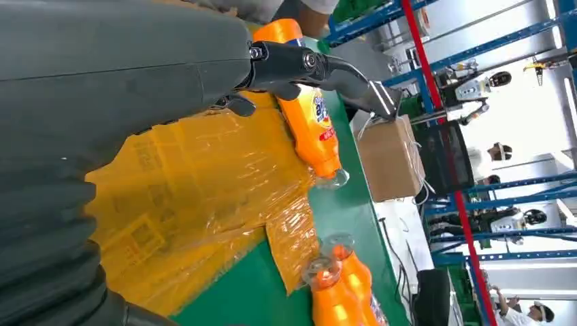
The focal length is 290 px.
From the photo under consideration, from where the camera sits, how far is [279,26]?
0.455 metres

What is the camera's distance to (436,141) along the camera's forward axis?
193.7 centimetres

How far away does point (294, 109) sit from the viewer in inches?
19.17

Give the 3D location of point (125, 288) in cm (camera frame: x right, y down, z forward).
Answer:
(-14.7, 10.8, 25.2)

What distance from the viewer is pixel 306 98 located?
1.575ft

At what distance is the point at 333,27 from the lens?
100.71 inches

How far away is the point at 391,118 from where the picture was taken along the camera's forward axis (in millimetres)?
792

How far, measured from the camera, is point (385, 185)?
81.8 cm

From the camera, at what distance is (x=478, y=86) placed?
3799mm

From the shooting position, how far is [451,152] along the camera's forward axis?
190.7 centimetres

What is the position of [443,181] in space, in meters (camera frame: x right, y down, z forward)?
(1.004, 0.112, 1.936)
